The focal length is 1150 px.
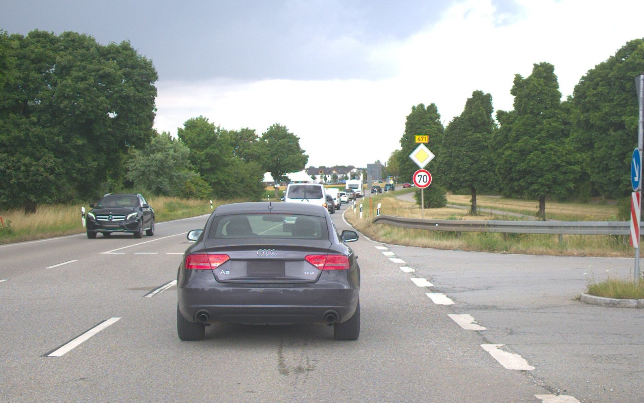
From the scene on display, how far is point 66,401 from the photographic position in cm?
832

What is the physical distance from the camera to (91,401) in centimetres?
839

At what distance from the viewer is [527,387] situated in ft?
29.7

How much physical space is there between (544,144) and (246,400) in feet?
217

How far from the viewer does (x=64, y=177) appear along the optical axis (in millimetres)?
59071

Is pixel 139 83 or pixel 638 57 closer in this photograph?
pixel 638 57

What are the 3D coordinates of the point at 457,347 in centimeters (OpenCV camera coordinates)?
(135, 145, 1123)

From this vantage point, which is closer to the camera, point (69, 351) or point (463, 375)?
point (463, 375)

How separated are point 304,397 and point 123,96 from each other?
5365cm

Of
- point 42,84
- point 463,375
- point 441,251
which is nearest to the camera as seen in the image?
point 463,375

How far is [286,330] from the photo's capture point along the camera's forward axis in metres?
10.7

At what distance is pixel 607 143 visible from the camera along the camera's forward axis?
5577 cm

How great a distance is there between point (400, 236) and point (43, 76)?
31.1m

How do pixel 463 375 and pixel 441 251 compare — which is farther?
pixel 441 251

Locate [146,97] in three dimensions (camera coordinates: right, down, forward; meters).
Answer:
(-9.31, -5.30, 61.71)

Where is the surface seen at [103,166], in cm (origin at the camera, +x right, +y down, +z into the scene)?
(-1140, -162, 6047)

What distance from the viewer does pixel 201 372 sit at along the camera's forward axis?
31.7 ft

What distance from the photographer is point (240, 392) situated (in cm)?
877

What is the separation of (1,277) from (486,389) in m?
13.1

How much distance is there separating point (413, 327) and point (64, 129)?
49.3 meters

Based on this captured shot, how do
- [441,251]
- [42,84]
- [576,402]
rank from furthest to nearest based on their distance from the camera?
[42,84]
[441,251]
[576,402]

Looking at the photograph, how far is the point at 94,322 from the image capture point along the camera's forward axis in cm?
1327

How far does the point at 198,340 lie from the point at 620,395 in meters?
4.27
